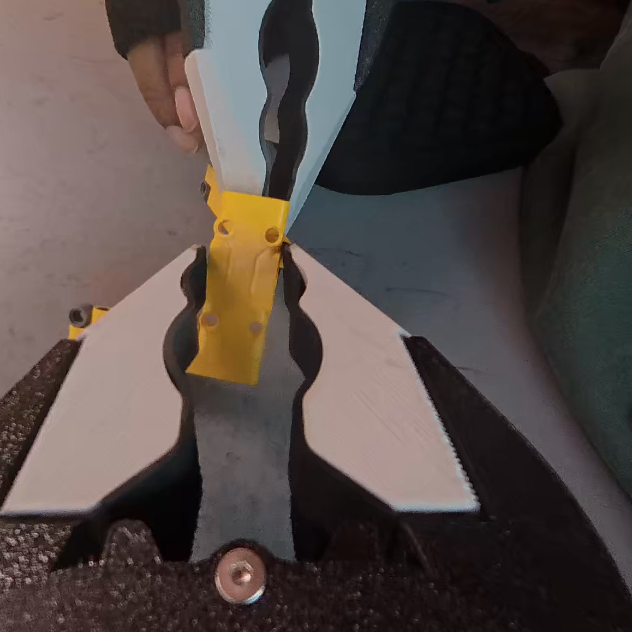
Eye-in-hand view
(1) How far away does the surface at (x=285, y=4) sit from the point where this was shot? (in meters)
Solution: 0.157
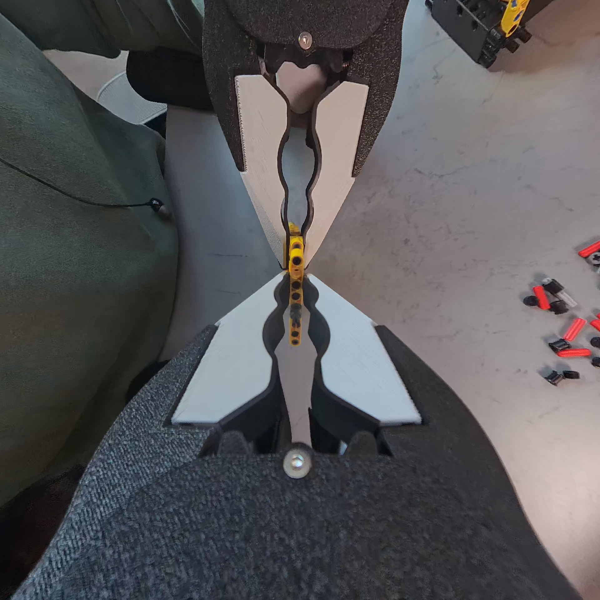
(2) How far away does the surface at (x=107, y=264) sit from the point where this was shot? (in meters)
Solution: 0.212
